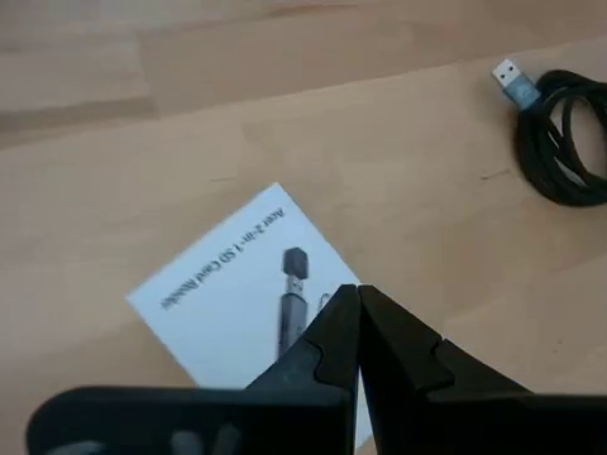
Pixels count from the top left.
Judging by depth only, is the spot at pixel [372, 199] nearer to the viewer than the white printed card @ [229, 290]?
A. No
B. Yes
A
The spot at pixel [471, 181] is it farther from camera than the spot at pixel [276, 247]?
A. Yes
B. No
A
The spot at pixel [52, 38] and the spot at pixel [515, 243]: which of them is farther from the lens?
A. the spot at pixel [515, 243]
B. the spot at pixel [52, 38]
A
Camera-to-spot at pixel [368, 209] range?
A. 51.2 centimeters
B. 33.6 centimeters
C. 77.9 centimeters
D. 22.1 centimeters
D
